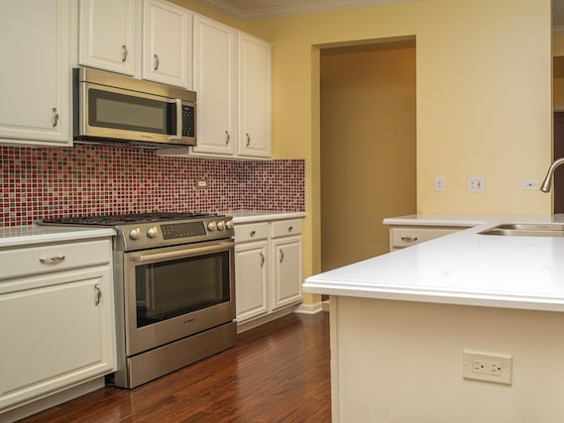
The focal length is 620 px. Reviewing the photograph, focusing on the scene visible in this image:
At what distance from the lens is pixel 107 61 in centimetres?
328

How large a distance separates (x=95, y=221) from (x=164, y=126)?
0.80m

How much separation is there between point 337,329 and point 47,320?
1632 millimetres

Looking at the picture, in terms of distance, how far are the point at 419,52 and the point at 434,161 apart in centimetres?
80

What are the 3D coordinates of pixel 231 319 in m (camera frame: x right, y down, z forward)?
(-0.32, 0.68, 3.88)

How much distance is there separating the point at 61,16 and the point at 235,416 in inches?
81.8

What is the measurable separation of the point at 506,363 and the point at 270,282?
314cm

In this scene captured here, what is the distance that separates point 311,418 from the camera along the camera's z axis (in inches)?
106

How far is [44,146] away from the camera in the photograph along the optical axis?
120 inches

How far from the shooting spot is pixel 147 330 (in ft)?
10.4

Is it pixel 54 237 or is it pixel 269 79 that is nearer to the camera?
pixel 54 237

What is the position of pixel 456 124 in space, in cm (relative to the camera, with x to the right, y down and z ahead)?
(123, -62, 438)

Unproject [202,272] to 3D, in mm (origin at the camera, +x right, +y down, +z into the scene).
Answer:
(-463, 359, 3609)

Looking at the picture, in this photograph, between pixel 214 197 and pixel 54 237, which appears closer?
pixel 54 237

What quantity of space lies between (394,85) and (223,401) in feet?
12.4

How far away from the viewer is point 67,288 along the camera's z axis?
280 cm

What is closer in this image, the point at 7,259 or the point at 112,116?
the point at 7,259

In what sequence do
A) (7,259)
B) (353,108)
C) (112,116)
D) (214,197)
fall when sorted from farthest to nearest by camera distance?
1. (353,108)
2. (214,197)
3. (112,116)
4. (7,259)

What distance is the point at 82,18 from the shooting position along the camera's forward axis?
313cm

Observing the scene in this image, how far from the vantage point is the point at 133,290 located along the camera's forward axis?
309 centimetres

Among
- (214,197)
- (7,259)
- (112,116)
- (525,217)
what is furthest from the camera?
(214,197)

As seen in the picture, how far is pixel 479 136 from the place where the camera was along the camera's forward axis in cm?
431

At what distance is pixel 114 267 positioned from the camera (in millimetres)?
3077
